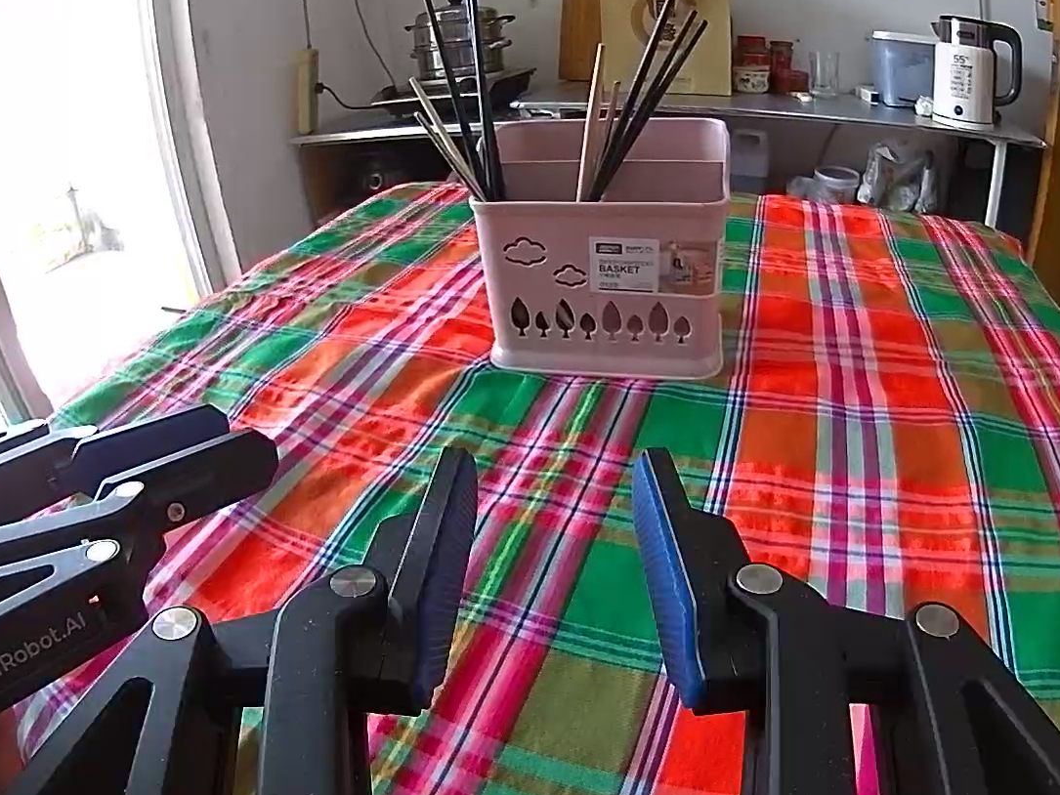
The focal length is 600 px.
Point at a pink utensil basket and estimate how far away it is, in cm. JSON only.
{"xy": [611, 288], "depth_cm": 34.4}
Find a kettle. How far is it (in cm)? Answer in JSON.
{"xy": [969, 94], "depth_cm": 95.2}
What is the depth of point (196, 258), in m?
1.38
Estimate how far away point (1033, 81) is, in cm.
119.6
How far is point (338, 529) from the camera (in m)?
0.26
